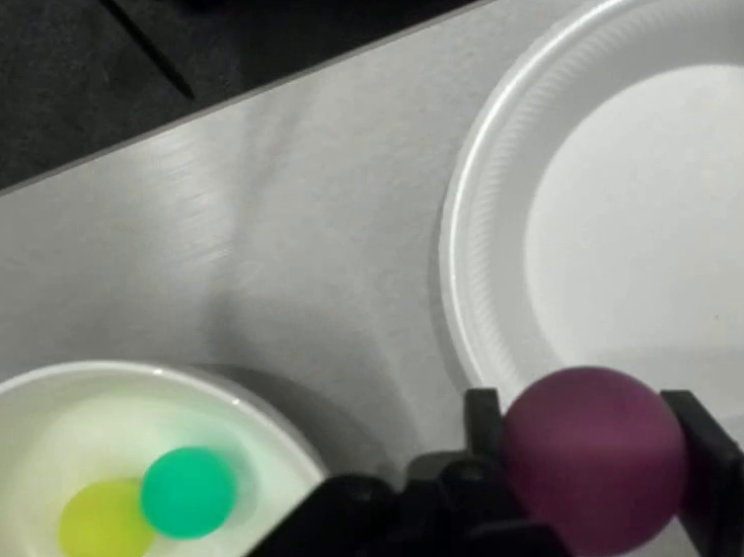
1. The white plate @ (725, 209) should sit in the middle of the final image. Trimming is not allowed, only adding canvas: which side, left or right?
right
2. When painting this scene from back to front, would the yellow ball @ (103, 533) be painted before the purple ball @ (594, 447)?
yes
3. Assuming identical actual sizes, which would cover more pixels: the purple ball @ (594, 447) or the green ball @ (189, 482)?
the purple ball
4. If the green ball @ (189, 482) got shoved toward the purple ball @ (594, 447), would it move to the right from the camera's view?
yes
5. If this camera image were flipped horizontally once, which side of the green ball @ (189, 482) would the purple ball @ (594, 447) be on: left or right?
left
